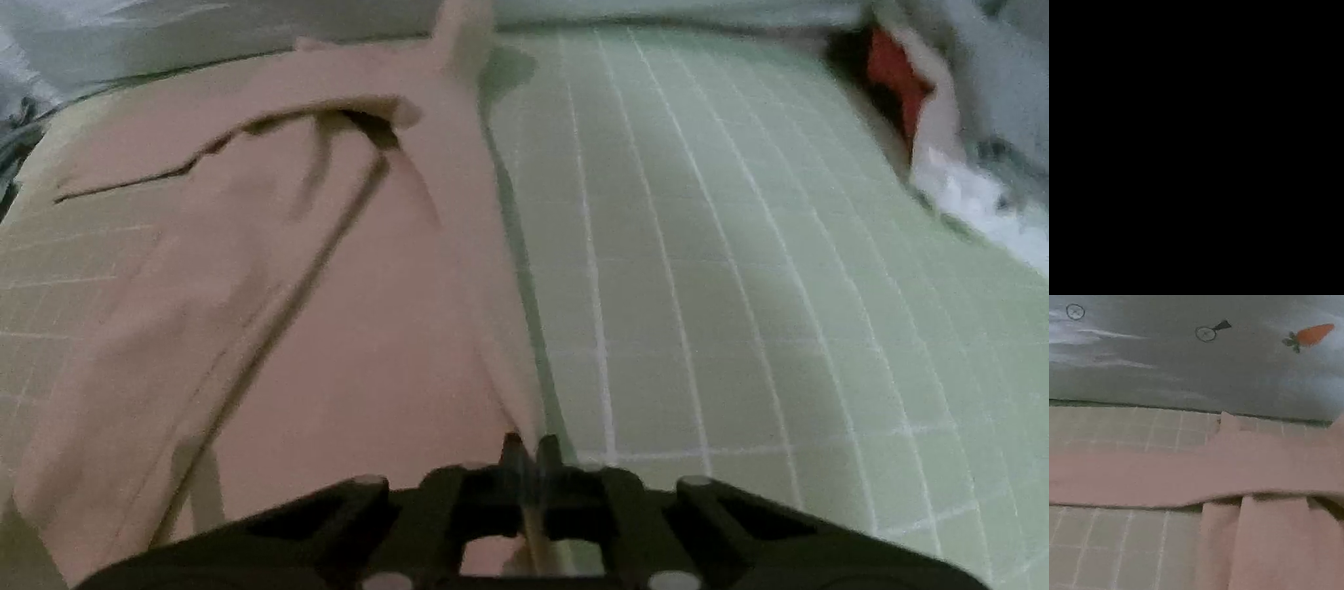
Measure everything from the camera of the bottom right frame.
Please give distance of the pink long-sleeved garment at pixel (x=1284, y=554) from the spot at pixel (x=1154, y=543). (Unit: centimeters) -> 12.3 cm
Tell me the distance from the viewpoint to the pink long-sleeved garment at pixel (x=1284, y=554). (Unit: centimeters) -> 30.7 cm
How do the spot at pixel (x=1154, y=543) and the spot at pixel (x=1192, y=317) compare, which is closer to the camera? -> The spot at pixel (x=1154, y=543)
